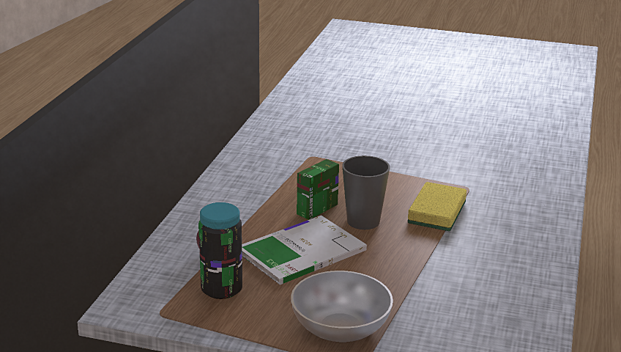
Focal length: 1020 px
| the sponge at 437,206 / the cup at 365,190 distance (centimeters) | 15 |
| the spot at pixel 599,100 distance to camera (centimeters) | 413 |
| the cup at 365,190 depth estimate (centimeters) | 164 |
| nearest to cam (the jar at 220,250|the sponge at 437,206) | jar |
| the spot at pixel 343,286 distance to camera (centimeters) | 148 |
